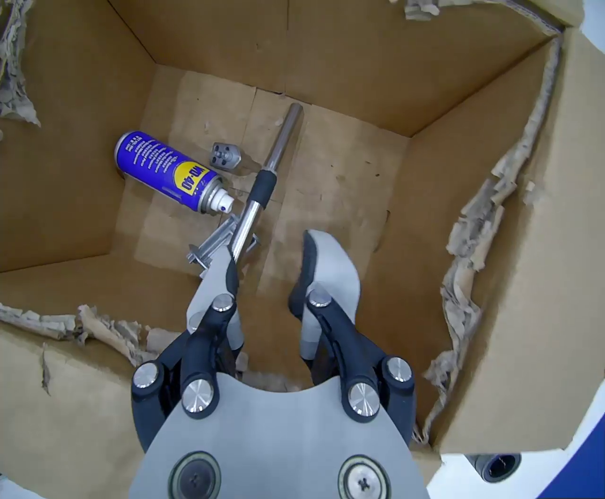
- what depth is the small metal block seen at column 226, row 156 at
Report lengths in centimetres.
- roughly 45.3 cm
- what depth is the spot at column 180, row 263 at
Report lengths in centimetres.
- roughly 51.7 cm
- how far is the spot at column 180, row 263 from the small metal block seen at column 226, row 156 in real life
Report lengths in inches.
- roughly 10.3 in
